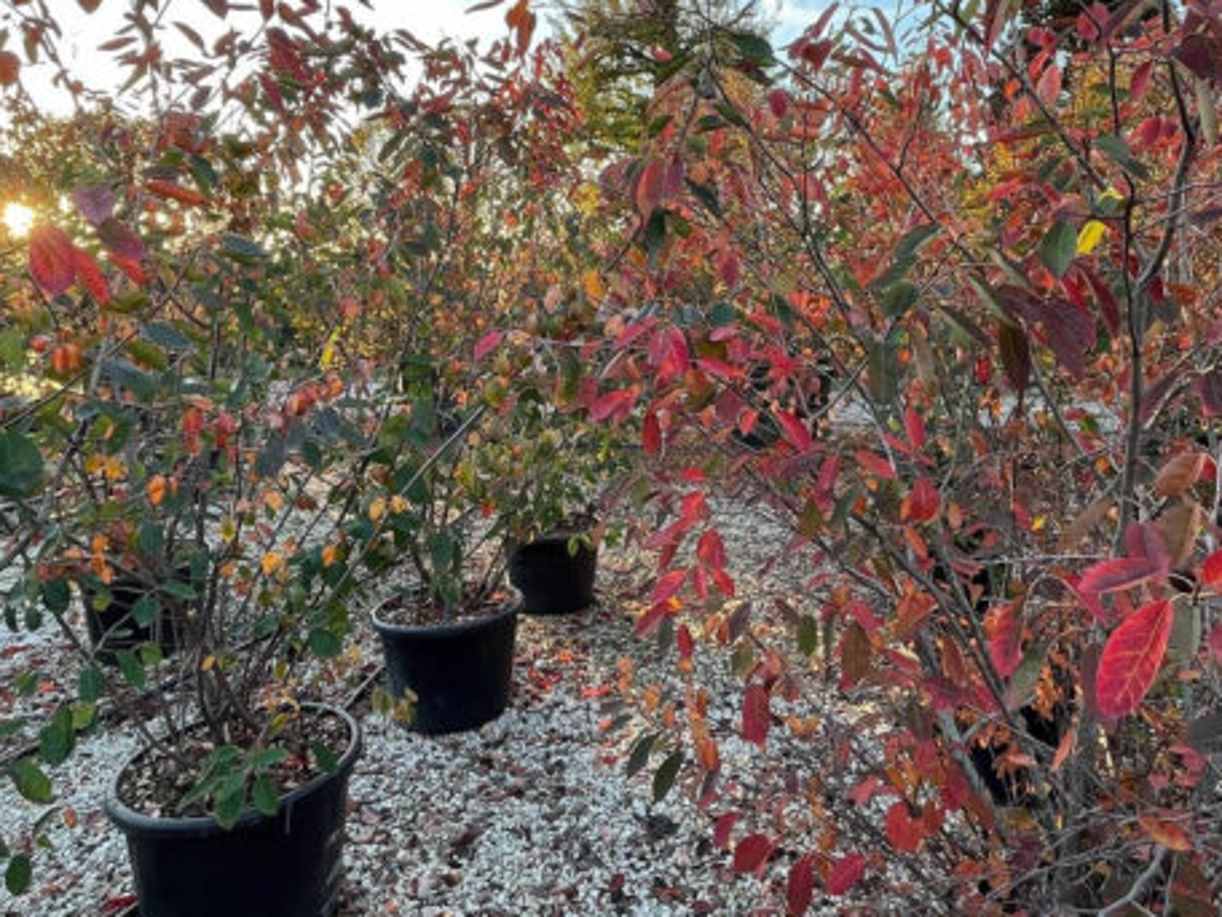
Determine the distance from the pot rim at <245, 819> to the orange leaf at <1132, 660>.
Answer:
My estimate is 5.2 feet.
What distance is the black nursery pot at <239, 878> from the camera at?
Answer:
Somewhere near 5.8 feet.
Please tell me the depth of the pot rim at <245, 819> as seen from the camera.
Answer:
I'd estimate 5.7 feet.
Is pixel <448, 642> nearer the camera than pixel <1126, 666>, or is it the reverse?
Answer:
pixel <1126, 666>
What's the distance from my viewpoint to the orange leaf at <1132, 660>?
Answer:
I'd say 2.3 feet.
How far is the black nursery pot at <239, 878> to pixel <448, 642>?
Answer:
It's about 2.6 feet.
Pick the farther one: pixel <1057, 446> or pixel <489, 119>.
Answer:
Probably pixel <489, 119>.
